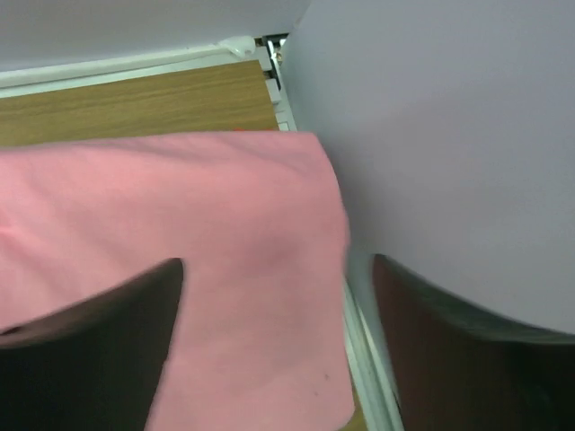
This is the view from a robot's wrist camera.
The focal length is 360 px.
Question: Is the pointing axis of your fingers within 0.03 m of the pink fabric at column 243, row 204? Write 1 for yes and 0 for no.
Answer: 0

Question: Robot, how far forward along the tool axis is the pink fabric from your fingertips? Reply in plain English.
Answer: Still 0.088 m.

